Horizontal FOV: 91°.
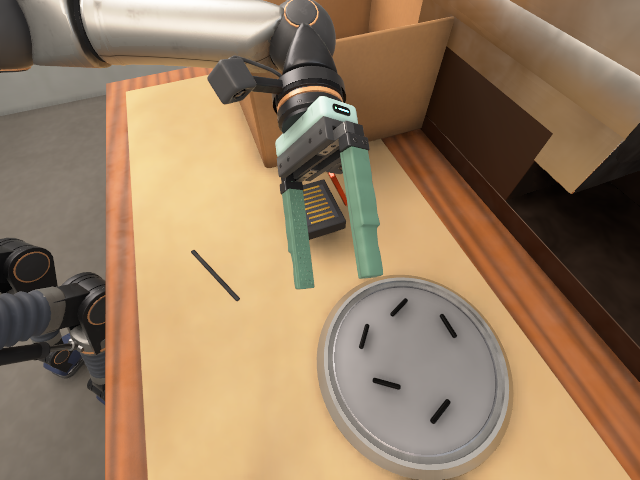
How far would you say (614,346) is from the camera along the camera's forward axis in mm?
433

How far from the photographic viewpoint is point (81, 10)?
0.269m

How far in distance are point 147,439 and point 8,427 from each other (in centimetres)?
109.3

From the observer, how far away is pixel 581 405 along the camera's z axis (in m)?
0.403

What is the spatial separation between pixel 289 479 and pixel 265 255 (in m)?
0.304

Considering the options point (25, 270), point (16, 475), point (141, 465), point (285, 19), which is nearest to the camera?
point (285, 19)

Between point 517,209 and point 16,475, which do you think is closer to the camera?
point 517,209

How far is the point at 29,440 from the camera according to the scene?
1002mm

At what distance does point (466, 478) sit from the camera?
0.358m

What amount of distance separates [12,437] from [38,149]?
1.500m

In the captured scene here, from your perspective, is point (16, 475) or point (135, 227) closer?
point (135, 227)

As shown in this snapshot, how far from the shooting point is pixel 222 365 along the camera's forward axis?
429mm

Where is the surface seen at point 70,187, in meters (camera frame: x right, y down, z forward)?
(-1.278, -0.269, 1.603)

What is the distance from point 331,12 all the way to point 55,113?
201.3 centimetres

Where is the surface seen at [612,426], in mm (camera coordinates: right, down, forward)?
(364, 232, 389)

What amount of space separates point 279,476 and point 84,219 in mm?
1600

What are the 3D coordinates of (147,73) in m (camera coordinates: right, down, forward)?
(-1.125, -1.086, 2.042)

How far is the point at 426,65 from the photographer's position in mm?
575

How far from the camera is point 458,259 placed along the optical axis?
51.5cm

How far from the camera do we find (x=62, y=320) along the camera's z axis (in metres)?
0.722

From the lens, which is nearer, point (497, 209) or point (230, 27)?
point (230, 27)

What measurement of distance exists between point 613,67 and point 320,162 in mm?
337

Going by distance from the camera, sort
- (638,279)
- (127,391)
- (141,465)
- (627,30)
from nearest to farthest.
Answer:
(627,30) → (141,465) → (127,391) → (638,279)
